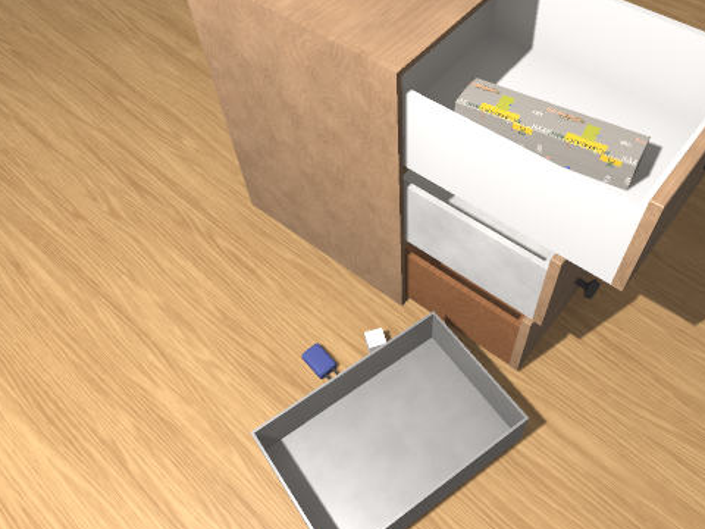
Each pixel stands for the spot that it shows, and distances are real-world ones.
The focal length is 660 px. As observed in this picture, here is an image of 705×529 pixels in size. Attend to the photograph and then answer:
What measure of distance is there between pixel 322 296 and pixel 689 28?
565mm

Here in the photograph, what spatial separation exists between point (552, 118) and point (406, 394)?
1.288 ft

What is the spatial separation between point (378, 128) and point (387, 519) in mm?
447

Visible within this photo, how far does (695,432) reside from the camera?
2.615ft

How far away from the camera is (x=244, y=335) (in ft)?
3.026

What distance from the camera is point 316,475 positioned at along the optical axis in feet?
2.636

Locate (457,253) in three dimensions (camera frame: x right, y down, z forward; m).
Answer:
(0.121, -0.013, 0.755)

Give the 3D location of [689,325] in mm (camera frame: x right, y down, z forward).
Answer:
(460, 83, 878)

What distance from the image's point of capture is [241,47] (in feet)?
2.435

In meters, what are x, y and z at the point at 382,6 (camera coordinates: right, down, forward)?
(0.030, -0.254, 0.644)

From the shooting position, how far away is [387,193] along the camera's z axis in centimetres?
74.3

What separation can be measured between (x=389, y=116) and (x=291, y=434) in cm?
42.3

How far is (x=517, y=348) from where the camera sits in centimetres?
80.8

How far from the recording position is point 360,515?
0.773m

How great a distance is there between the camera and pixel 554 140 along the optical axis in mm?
662

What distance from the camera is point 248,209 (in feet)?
3.443

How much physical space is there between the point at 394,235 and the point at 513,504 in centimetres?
34.7
